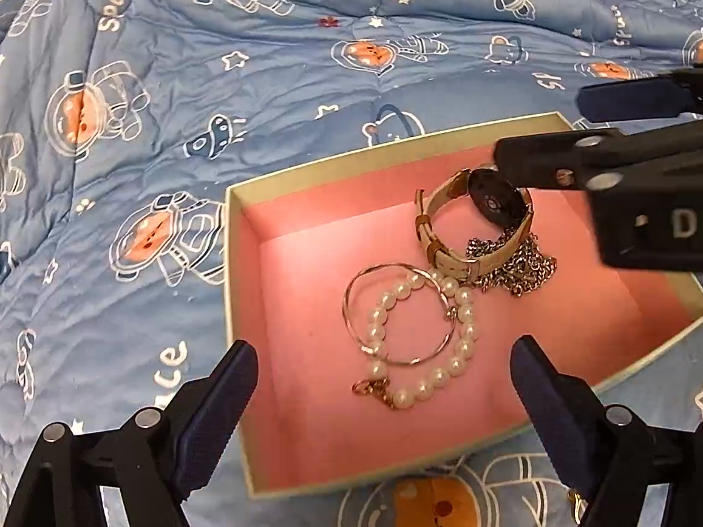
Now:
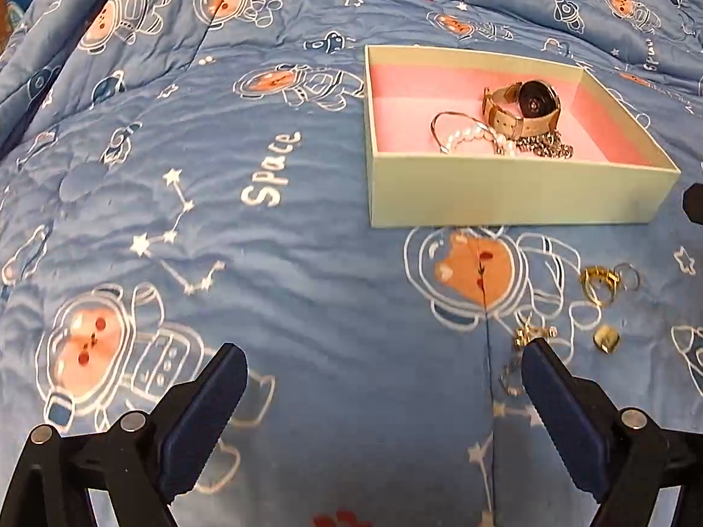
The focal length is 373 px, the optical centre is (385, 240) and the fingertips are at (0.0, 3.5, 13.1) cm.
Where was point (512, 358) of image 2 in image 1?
out of view
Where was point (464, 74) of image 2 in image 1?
[384, 178]
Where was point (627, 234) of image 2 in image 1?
[644, 383]
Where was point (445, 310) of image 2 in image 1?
out of view
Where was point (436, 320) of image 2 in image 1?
out of view
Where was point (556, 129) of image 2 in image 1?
[529, 236]
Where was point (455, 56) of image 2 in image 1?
[363, 159]
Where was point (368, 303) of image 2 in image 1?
out of view
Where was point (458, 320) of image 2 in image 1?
out of view
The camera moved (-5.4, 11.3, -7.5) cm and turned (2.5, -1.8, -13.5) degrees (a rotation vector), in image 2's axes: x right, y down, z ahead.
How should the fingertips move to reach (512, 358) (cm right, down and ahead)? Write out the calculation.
In image 1: out of view, so can't triangulate
Depth ~ 15.4 cm
Right of the camera ~ 5.7 cm
Down from the camera ~ 5.3 cm
From the fingertips = (right, down, depth) - fingertips = (5.7, 5.3, 15.4) - (0.0, 3.5, 13.1) = (5.7, 1.8, 2.3) cm
Between the fingers? no
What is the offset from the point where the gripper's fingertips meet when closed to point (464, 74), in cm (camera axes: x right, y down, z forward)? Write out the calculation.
In image 1: (384, 178)
Lens distortion: too large to triangulate
Depth ~ 28.5 cm
Right of the camera ~ 6.6 cm
Down from the camera ~ -13.8 cm
From the fingertips = (right, down, depth) - fingertips = (6.6, -13.8, 28.5) - (0.0, 3.5, 13.1) = (6.6, -17.3, 15.4) cm
Between the fingers? no
